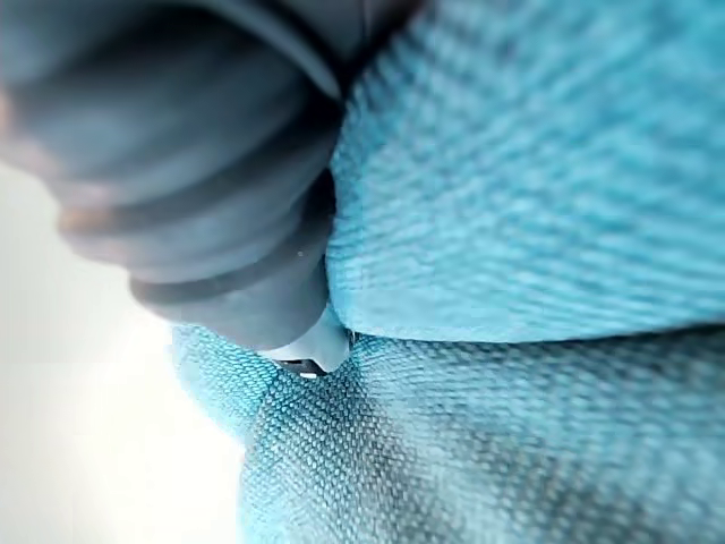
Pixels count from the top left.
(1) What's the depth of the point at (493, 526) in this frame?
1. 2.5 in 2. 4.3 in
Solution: 2. 4.3 in
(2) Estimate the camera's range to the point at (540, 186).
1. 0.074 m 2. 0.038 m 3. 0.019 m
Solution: 1. 0.074 m
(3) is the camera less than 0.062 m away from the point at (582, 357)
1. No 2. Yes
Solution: 1. No
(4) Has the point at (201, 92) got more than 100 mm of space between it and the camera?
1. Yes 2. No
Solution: 2. No
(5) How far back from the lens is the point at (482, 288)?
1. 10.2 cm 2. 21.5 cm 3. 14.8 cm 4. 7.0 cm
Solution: 1. 10.2 cm
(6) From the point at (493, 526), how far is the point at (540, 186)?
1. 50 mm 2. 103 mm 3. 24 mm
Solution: 2. 103 mm
